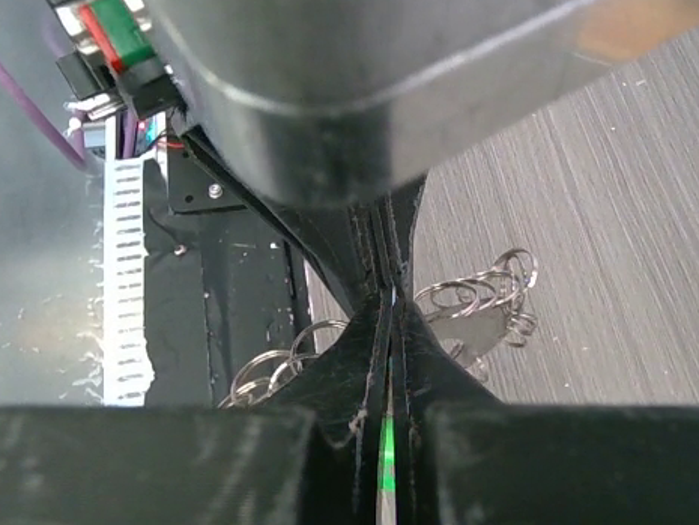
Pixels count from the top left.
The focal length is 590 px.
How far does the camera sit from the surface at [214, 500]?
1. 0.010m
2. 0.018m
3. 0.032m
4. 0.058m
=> 3. 0.032m
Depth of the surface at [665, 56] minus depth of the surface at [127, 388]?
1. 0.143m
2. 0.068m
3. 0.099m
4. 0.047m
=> 1. 0.143m
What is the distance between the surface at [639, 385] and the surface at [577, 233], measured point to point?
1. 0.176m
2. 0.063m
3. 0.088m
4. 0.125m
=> 4. 0.125m
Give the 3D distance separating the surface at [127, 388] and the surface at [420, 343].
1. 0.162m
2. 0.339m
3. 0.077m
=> 2. 0.339m
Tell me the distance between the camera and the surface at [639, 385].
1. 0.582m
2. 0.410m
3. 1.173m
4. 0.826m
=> 2. 0.410m
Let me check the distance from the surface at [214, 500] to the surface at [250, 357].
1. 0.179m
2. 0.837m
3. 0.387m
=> 3. 0.387m
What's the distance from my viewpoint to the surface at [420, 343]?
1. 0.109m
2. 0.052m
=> 1. 0.109m
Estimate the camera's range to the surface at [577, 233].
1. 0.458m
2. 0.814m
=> 1. 0.458m
